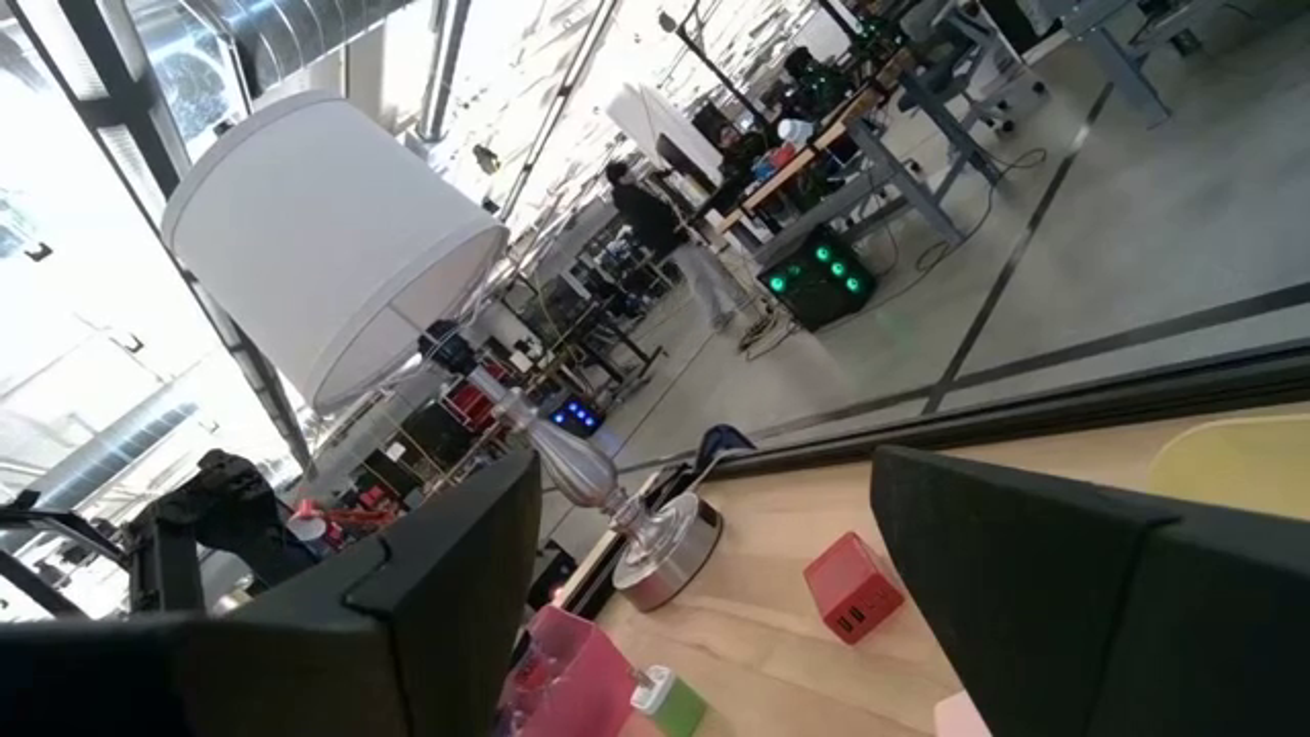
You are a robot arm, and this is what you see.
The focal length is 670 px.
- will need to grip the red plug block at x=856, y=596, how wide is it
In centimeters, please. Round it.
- 4 cm.
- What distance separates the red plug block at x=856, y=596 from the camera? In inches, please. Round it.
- 15 in.
